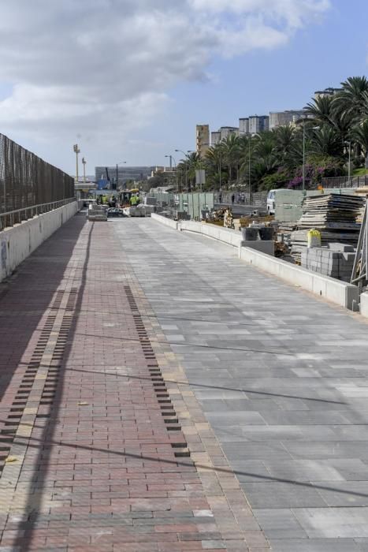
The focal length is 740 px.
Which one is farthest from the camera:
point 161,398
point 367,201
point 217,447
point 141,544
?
point 367,201

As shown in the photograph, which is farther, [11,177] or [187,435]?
[11,177]

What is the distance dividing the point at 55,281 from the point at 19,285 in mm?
1032

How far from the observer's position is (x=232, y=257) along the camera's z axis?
74.2ft

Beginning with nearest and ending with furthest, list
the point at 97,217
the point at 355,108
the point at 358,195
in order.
1. the point at 358,195
2. the point at 97,217
3. the point at 355,108

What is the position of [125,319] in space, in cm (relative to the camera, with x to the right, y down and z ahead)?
(-94, 70, 1186)

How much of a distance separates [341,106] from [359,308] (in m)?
61.1

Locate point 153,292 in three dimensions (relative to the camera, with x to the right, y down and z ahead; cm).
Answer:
(-63, 33, 1508)

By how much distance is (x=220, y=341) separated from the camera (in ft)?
33.6

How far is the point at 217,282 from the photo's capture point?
54.3ft

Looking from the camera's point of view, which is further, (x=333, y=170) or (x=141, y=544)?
(x=333, y=170)

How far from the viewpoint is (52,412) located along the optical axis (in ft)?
22.7

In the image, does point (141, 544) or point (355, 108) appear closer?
point (141, 544)

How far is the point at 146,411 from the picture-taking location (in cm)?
699

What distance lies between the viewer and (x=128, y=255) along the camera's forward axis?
2372cm

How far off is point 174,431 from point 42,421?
4.02ft

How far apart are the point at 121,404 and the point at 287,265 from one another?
402 inches

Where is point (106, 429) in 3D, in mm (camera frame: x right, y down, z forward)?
(-678, 1345, 6465)

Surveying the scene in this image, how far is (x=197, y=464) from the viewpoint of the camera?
5664mm

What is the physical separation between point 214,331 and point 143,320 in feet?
4.65

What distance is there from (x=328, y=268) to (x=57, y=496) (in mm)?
11792

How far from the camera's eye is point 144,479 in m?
5.34

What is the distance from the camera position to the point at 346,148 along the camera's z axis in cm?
7906
